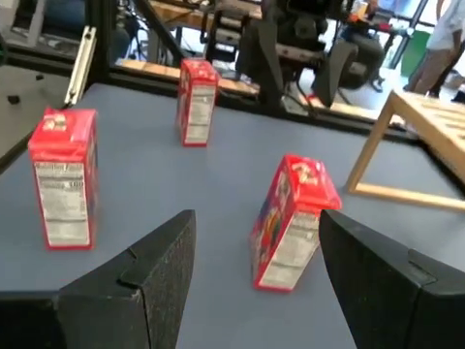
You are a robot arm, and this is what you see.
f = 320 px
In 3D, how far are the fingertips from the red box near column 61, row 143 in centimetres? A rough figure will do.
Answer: 21
